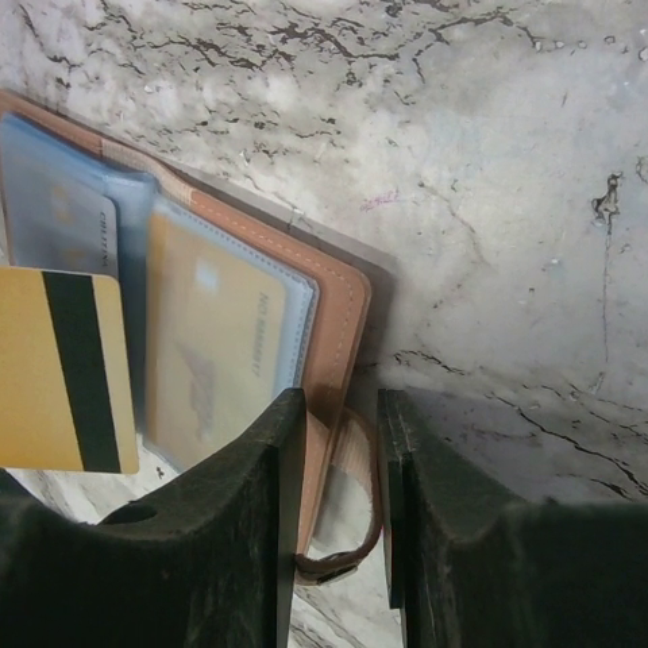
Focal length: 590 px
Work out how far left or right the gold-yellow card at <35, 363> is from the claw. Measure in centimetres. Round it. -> I'd say 9 centimetres to the left.
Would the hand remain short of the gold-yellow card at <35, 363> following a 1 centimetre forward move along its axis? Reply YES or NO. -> YES.
